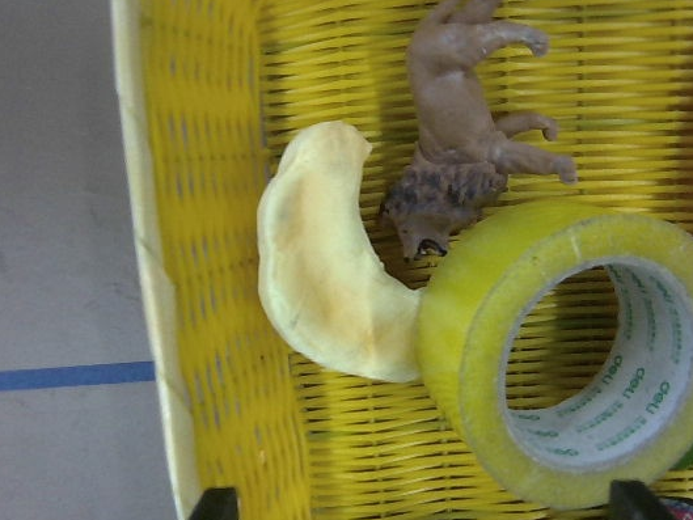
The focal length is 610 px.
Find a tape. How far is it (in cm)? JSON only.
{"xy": [643, 409], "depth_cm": 24.4}
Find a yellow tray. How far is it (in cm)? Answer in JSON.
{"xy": [236, 54], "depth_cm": 25.1}
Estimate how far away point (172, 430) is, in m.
0.222
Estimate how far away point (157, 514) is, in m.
0.306
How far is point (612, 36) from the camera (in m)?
0.254
